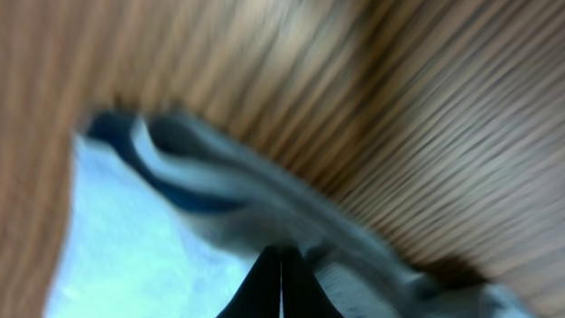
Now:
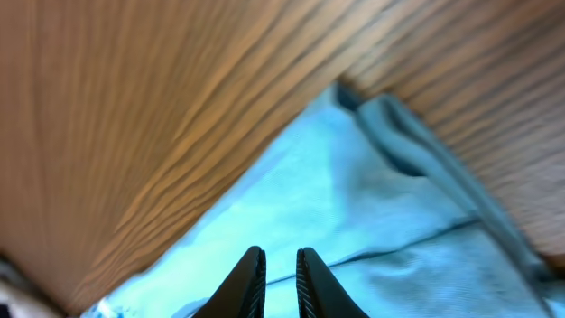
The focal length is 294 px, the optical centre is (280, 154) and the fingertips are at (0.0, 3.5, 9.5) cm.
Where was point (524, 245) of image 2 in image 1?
[397, 260]
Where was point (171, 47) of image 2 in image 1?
out of view
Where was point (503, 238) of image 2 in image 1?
[369, 261]
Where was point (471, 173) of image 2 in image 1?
[316, 192]
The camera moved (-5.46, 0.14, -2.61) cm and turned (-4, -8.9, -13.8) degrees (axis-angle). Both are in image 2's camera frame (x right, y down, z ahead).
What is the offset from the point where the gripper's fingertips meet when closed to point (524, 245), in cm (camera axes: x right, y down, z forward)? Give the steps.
Same point in image 1: (397, 260)
Lens distortion: small
Corrected for the turn = (397, 260) rotated by (4, 8.9, 13.8) degrees = (421, 275)
Disparity in x = 421 - 524 = -103 px
Pixels from centre = 421 - 280 = 141 px
Depth = (focal length * move right - pixels from centre * move ahead) / disparity = (294 * (-5.46) - 141 * (-2.61)) / (-103) = (-1605.24 - (-368.01)) / (-103) = -1237.23 / (-103) = 12.0 cm
Right of the camera = (x - centre x) * depth / focal length = (524 - 280) * 12.0 / 294 = 10.0 cm
Down from the camera = (y - centre y) * depth / focal length = (245 - 154) * 12.0 / 294 = 3.7 cm
From the fingertips = (right, down, depth) - fingertips = (10.0, 3.7, 12.0) - (0.0, 3.5, 9.5) = (10.0, 0.2, 2.5) cm
Would the fingertips close on that exact spot? no
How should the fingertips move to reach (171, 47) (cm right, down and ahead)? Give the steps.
Same point in image 1: out of view, so can't triangulate
Depth by eye ~ 14.9 cm
Right of the camera = (x - centre x) * depth / focal length = (171 - 280) * 14.9 / 294 = -5.5 cm
Down from the camera = (y - centre y) * depth / focal length = (47 - 154) * 14.9 / 294 = -5.4 cm
From the fingertips = (right, down, depth) - fingertips = (-5.5, -5.4, 14.9) - (0.0, 3.5, 9.5) = (-5.5, -8.9, 5.4) cm
Would the fingertips close on that exact spot? no
